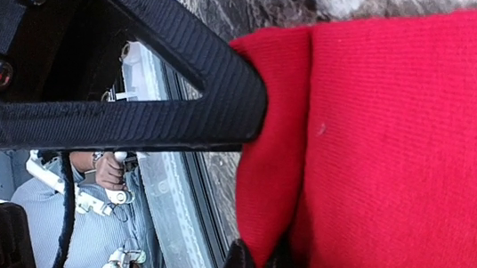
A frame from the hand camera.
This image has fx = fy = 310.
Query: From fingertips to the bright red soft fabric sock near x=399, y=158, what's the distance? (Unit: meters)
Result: About 0.048 m.
